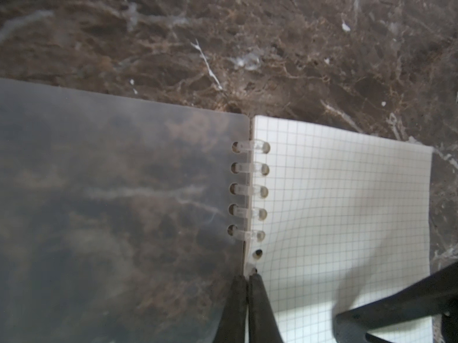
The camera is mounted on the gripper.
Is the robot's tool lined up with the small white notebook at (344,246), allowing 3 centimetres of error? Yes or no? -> no
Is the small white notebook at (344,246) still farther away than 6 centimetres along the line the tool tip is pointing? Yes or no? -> no
